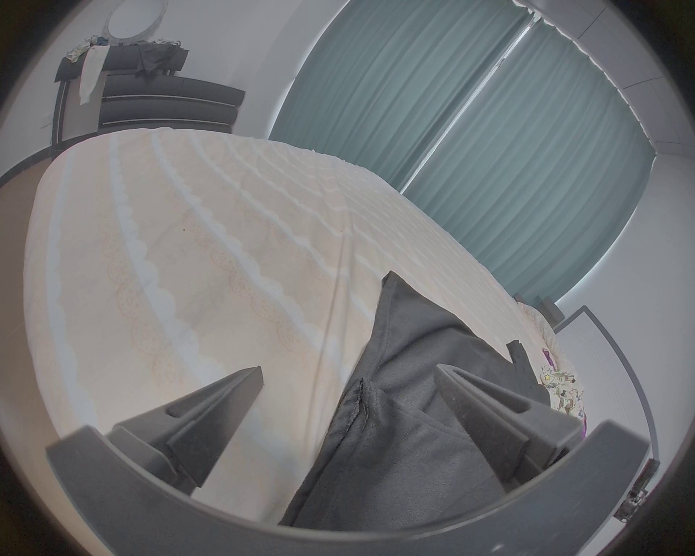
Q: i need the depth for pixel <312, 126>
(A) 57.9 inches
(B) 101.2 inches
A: (A)
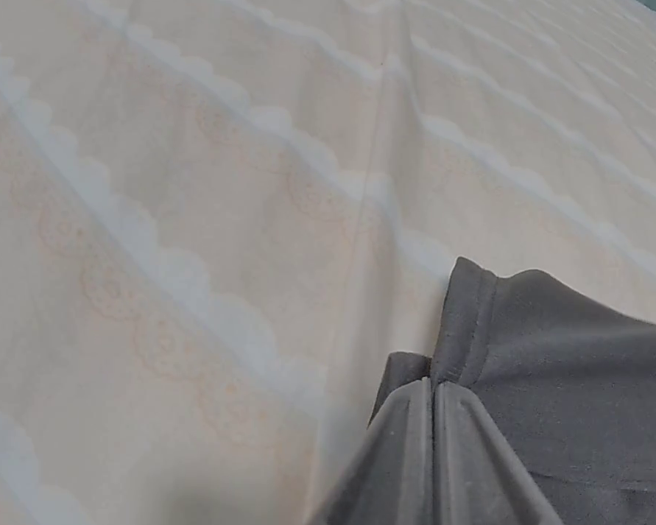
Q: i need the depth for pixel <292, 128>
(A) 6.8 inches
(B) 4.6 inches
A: (A)
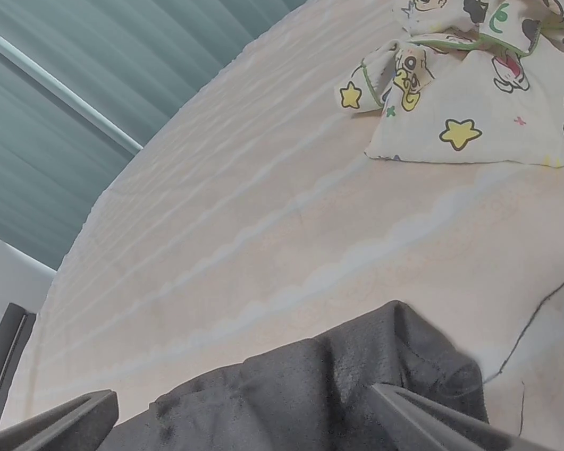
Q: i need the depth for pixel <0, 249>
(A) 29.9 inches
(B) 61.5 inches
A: (B)
